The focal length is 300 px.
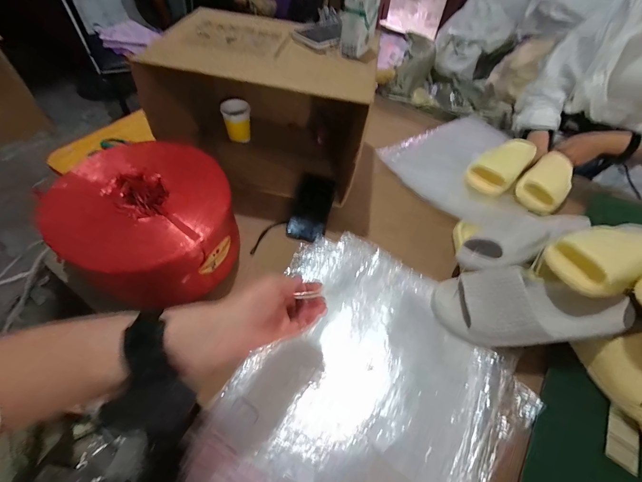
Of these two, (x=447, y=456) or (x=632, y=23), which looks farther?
(x=632, y=23)

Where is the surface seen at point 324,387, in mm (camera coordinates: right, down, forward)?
(5, 202, 408)

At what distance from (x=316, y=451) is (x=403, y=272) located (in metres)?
0.310

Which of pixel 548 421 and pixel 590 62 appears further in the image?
pixel 590 62

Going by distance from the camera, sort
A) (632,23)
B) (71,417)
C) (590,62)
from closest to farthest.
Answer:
(71,417)
(632,23)
(590,62)

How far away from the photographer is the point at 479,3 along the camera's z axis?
7.080 ft

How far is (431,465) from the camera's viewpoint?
0.365 m

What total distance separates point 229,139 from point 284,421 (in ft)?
2.138

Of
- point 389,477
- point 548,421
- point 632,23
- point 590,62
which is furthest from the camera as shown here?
point 590,62

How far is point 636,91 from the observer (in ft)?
2.616

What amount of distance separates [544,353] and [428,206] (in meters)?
0.352

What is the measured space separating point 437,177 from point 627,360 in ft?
1.570

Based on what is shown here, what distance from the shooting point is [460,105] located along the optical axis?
1.308 metres

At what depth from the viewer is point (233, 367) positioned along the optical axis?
0.399 m

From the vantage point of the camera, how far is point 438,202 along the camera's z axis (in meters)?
0.688

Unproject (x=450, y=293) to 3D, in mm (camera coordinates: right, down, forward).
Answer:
(224, 90, 512)

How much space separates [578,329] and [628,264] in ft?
0.373

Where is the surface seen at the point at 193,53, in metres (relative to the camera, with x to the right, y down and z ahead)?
(-0.241, -0.354, 0.558)

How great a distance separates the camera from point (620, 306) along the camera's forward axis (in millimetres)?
436

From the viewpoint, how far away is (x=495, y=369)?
442 mm

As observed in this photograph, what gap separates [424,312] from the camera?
49.8 centimetres

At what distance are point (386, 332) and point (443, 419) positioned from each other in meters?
0.133

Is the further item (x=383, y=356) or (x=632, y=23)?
(x=632, y=23)
